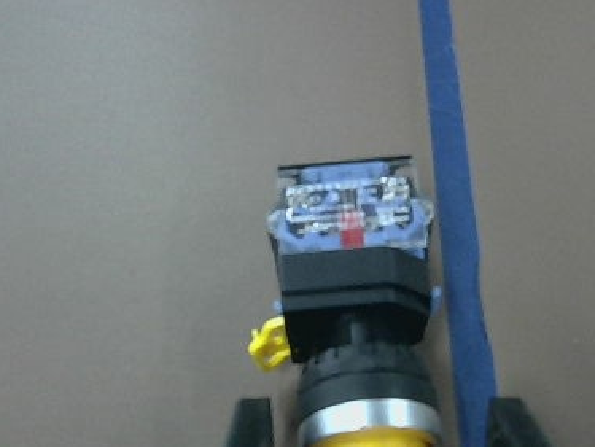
Query: How much farther from the camera is pixel 91,61 than pixel 242,240? Reply in plain English.
Result: It's 38mm farther away.
Query: Report the point-to-point distance between pixel 134,102 and pixel 11,401. Reply in plain English.
Result: My estimate is 94mm.
Query: What depth would a depth sensor at the camera report for pixel 198,357? Reply in plain English.
Result: Looks like 182mm.
Query: Pixel 134,102 and pixel 11,401: which is further from the camera? Reply in plain English.
Result: pixel 134,102
